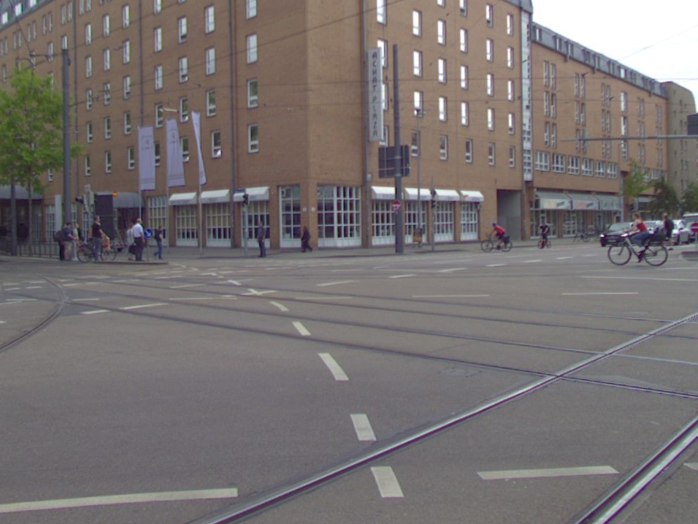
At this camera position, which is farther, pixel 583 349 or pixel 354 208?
pixel 354 208

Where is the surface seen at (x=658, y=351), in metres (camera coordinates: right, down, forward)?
(3.43, 0.95, 8.48)

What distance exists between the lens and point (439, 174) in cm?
5317

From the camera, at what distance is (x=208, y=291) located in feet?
54.4

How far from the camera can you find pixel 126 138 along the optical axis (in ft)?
183

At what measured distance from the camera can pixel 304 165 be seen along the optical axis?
41678mm

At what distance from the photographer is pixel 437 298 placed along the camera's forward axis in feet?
47.0

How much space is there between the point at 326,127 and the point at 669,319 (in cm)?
3344

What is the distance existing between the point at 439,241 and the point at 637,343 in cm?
4494

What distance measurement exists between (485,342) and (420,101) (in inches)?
1731

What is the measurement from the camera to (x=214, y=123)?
4757cm

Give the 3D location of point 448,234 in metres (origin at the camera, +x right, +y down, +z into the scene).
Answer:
(7.35, -2.05, 54.82)

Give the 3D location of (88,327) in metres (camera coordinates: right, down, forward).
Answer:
(-3.98, 0.97, 10.94)

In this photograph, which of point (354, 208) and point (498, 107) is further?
point (498, 107)

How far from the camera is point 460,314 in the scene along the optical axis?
39.0 feet

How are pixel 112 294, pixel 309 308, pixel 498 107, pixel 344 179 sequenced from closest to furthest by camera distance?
pixel 309 308 → pixel 112 294 → pixel 344 179 → pixel 498 107

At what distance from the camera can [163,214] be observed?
53172 mm

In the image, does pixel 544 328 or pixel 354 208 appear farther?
pixel 354 208

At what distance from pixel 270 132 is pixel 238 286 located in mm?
27012

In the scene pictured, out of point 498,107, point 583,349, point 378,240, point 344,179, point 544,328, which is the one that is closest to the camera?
point 583,349

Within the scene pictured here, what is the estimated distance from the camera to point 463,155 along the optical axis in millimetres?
56042

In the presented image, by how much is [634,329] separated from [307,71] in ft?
111

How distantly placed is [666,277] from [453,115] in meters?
37.8
